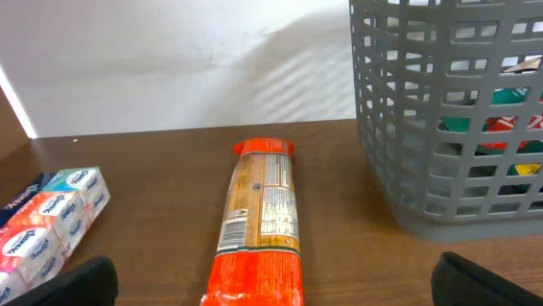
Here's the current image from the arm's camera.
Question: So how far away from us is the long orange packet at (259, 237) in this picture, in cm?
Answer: 29.8

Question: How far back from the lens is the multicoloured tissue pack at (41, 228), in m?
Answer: 0.304

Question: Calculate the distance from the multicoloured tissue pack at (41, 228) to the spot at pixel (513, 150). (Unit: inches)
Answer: 16.9

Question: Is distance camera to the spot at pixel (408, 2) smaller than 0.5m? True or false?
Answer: True

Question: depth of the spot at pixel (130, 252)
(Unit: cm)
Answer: 34.5

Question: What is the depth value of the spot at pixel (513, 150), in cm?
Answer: 24.4

